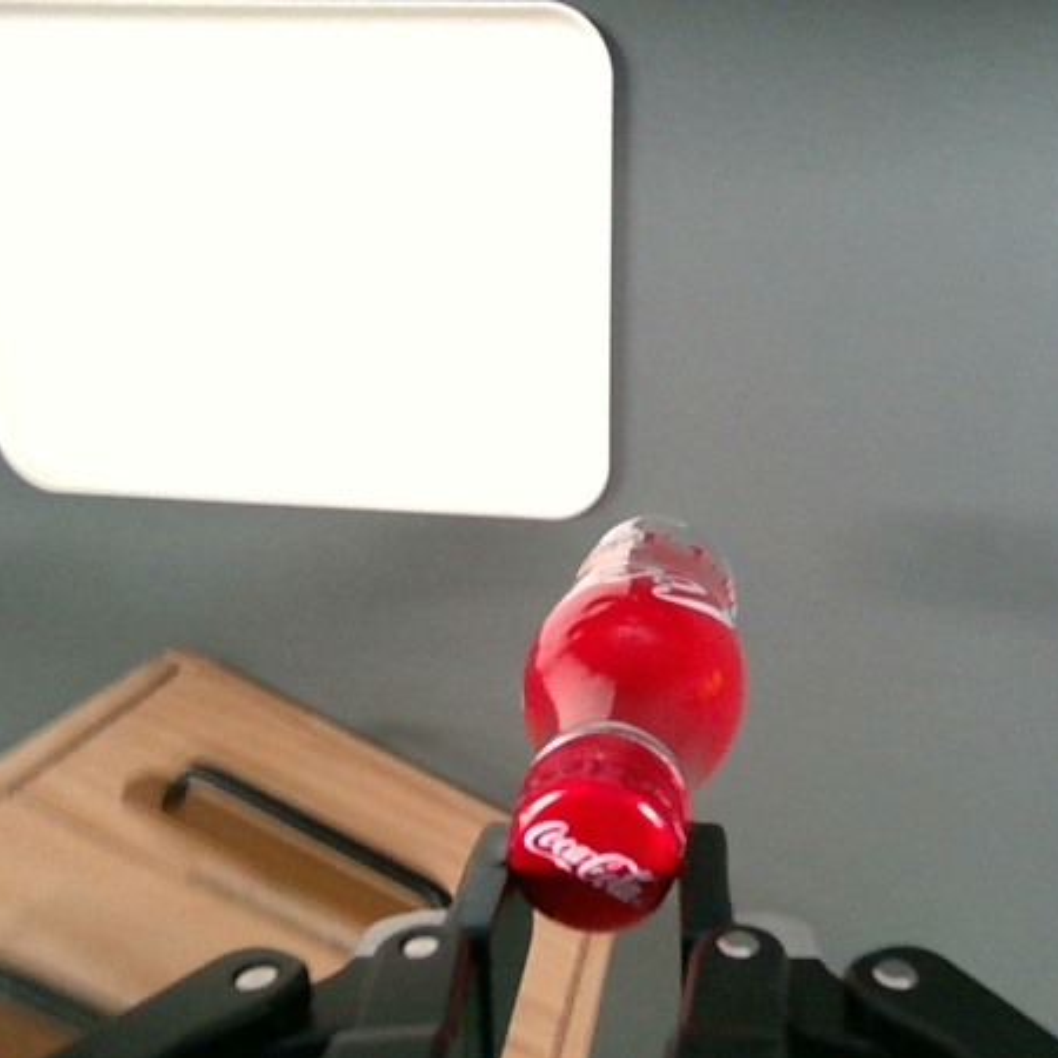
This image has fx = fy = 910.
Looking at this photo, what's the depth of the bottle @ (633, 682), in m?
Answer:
0.189 m
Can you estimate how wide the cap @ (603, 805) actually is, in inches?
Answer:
1.1 in
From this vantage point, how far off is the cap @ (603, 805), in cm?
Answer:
14.0 cm
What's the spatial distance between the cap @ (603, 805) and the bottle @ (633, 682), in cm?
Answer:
5.1 cm
